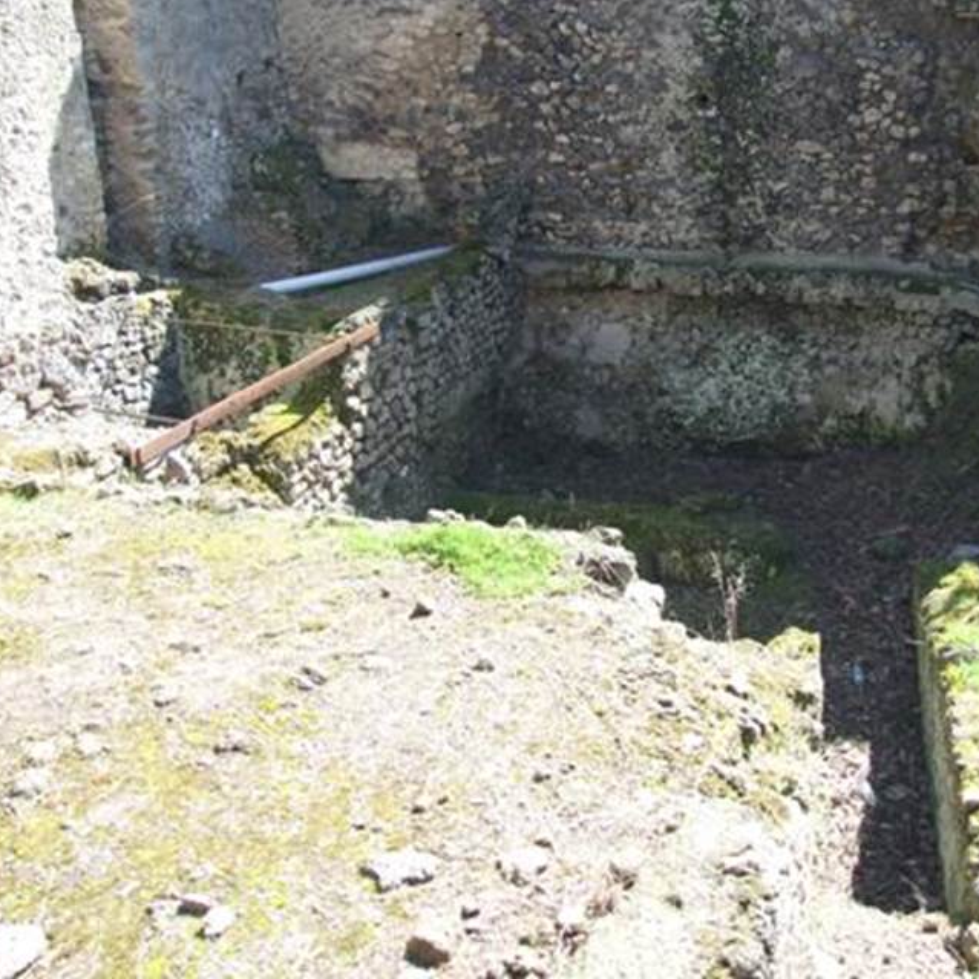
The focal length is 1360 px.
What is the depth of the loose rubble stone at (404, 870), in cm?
374.4
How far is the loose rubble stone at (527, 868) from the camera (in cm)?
380.5
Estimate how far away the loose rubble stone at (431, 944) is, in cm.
343.9
